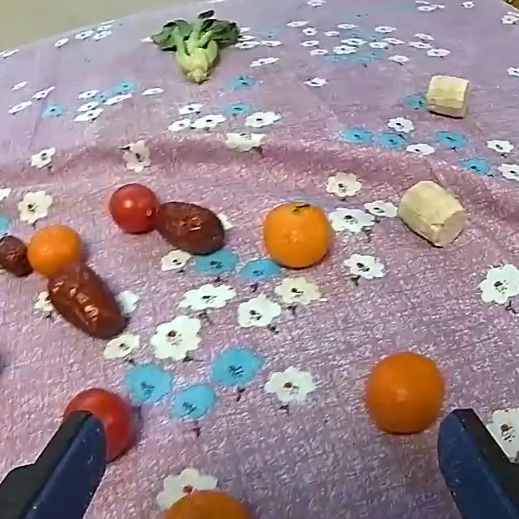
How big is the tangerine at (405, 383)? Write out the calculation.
Physical size: about 3.3 cm
Opposite edges: (396, 433), (412, 352)
Size in the image = sqrt((412 - 396)^2 + (433 - 352)^2) = 83 px
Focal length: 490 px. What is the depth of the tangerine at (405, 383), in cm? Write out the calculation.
Distance = focal length * physical size / size in the image = 490 * 3.3 / 83 = 19.5 cm
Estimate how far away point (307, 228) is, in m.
0.250
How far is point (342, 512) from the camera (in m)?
0.173
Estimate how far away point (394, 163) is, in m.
0.292
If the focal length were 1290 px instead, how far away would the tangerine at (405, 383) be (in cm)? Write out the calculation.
Distance = focal length * physical size / size in the image = 1290 * 3.3 / 83 = 51.3 cm
